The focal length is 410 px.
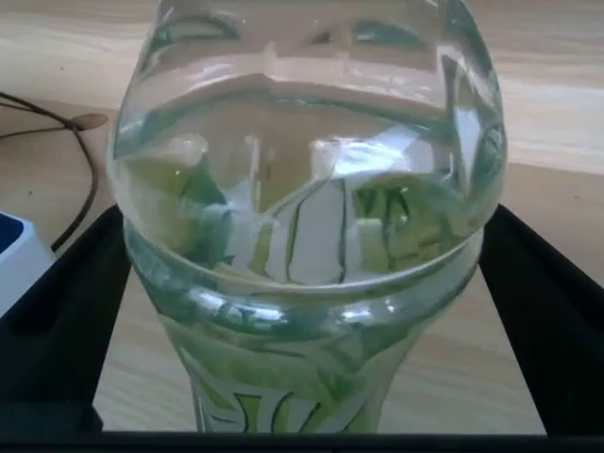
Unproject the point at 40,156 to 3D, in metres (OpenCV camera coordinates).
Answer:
(-0.264, -0.071, 0.396)

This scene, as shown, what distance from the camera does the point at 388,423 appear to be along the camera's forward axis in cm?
19.6

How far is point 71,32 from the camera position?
0.429 m

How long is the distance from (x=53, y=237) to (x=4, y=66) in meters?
0.334

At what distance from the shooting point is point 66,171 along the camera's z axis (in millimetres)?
374

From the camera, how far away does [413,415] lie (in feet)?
0.653

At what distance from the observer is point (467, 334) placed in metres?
0.236

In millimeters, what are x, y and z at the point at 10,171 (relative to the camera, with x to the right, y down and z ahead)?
(-280, -53, 374)

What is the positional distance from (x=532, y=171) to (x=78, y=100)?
1.638 feet

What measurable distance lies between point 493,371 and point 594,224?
16.5cm

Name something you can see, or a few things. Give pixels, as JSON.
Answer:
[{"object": "bottle", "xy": [302, 252]}]

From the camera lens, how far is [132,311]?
0.243m

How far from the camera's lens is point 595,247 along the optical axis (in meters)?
0.293

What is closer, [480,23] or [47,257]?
[47,257]

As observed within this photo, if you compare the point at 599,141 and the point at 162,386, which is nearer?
the point at 162,386

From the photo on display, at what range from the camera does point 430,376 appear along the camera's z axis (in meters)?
0.216

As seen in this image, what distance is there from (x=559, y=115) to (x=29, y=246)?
387 mm

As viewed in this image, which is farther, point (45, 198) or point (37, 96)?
point (37, 96)
